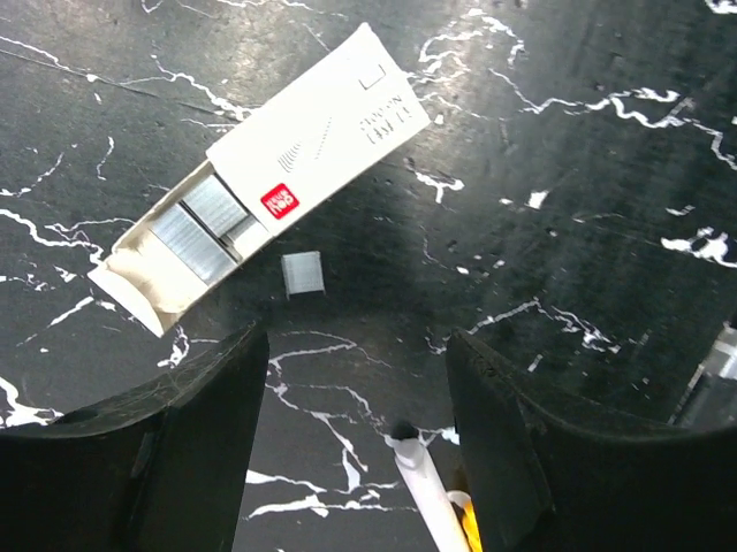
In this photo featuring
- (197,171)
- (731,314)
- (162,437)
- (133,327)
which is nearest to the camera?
(162,437)

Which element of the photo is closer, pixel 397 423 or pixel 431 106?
pixel 431 106

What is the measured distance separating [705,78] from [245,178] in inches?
5.83

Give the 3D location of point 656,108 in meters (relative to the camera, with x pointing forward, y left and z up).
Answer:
(0.145, -0.097, 0.055)

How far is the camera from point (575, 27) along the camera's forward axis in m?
0.134

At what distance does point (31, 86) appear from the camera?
125mm

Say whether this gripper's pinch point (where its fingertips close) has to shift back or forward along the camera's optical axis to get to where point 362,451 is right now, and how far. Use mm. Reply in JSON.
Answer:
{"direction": "forward", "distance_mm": 30}

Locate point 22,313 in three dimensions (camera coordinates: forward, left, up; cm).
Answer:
(14.7, 11.1, -1.1)

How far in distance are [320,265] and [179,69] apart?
7.1 centimetres

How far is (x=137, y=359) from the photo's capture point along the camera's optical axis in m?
0.156

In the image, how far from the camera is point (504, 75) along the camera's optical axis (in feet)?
0.449

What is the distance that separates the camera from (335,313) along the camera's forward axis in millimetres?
158

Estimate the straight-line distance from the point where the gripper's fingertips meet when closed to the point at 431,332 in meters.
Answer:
0.031

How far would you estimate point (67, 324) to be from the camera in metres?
0.149

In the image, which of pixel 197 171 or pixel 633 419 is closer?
pixel 633 419

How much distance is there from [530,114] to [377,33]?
0.054 m

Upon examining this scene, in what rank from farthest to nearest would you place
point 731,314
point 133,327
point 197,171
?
point 731,314, point 133,327, point 197,171

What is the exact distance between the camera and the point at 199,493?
8.8cm

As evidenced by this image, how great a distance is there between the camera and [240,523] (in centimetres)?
18.6

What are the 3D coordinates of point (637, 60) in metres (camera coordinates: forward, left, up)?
(0.139, -0.087, 0.068)

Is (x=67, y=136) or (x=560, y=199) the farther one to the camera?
(x=560, y=199)

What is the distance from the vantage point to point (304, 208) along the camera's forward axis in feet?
0.415

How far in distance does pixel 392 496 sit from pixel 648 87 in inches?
7.00

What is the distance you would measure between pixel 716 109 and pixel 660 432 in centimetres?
13.4

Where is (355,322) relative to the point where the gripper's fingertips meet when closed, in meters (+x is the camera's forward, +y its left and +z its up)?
(0.011, 0.000, 0.003)

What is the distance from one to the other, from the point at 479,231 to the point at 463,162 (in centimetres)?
2.4

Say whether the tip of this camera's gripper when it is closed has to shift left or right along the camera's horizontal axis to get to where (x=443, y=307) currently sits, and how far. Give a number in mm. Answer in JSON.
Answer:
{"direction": "right", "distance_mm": 32}
